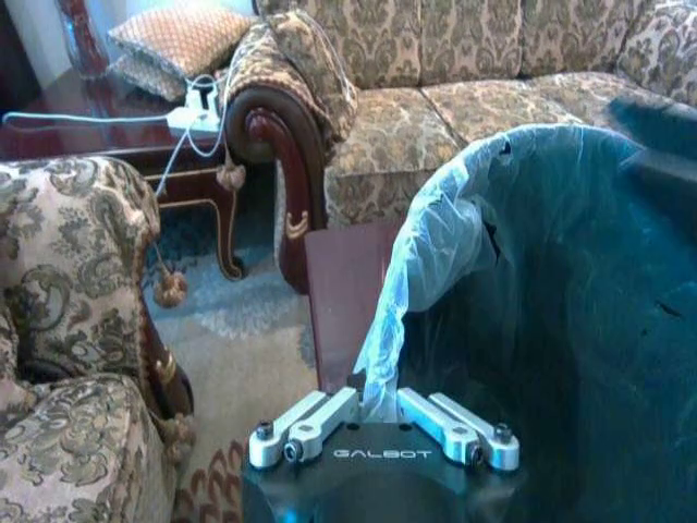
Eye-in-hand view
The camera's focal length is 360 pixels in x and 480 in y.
1. Distance from camera to pixel 224,321 minus distance to pixel 377,421: what is it?
(1) 0.51 m
(2) 1.92 m
(3) 1.23 m
(4) 0.79 m
(3) 1.23 m
2. Distance from camera to pixel 66,75 minus distance to pixel 254,327: what is it?
(1) 0.24 m
(2) 0.13 m
(3) 0.45 m
(4) 0.84 m
(1) 0.24 m
3. Distance from camera to pixel 429,95 minus distance to pixel 248,366: what is it?
(1) 0.38 m
(2) 0.10 m
(3) 0.19 m
(1) 0.38 m
4. How far is pixel 548,53 away from pixel 66,75?
(1) 1.62 m
(2) 2.28 m
(2) 2.28 m
